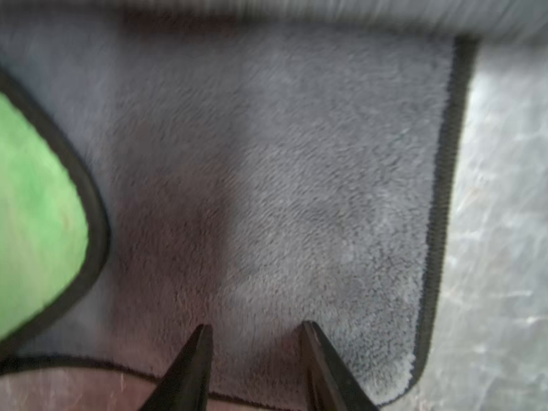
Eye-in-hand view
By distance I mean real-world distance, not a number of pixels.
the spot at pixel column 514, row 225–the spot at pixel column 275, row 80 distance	0.090 meters.
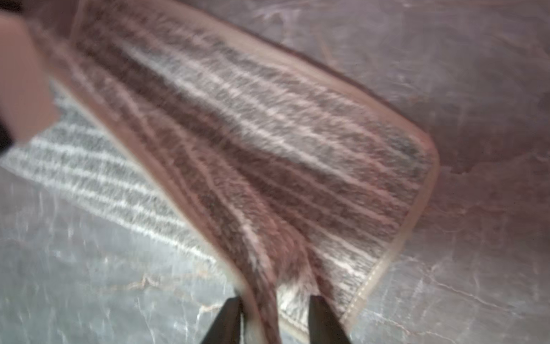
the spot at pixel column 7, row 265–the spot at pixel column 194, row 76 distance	0.223 meters.
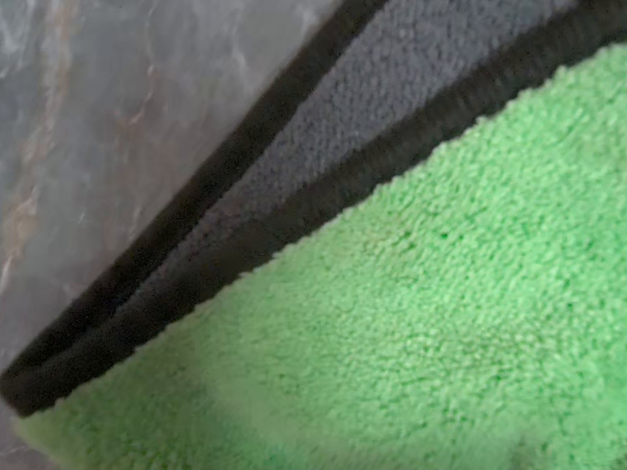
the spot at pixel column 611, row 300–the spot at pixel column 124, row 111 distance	0.120 meters.
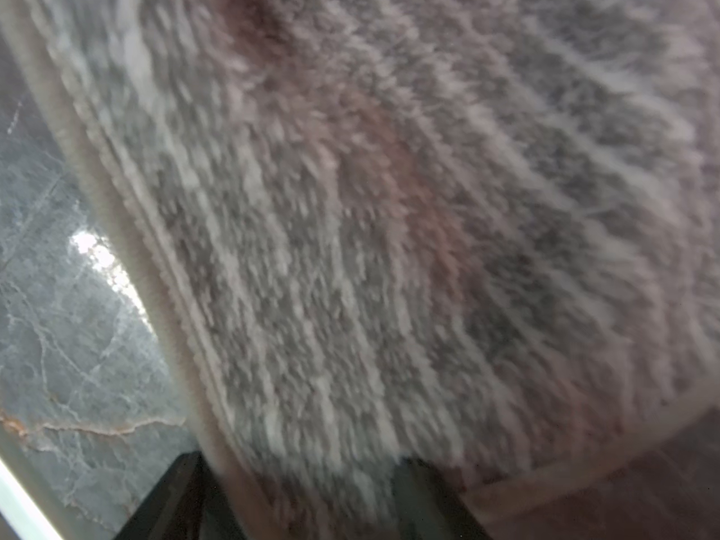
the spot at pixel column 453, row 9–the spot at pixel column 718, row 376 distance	0.104 meters.
